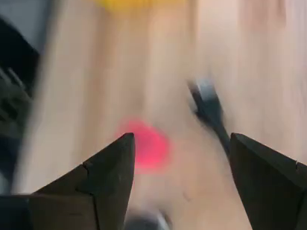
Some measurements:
Is the red block near column 143, row 145 on the left or right of the gripper as seen in the photo?

For the red block near column 143, row 145, it's left.

What is the forward (approach-axis) distance from the jaw tips to the red block near column 143, row 145? A rough figure will do.

8 centimeters more.

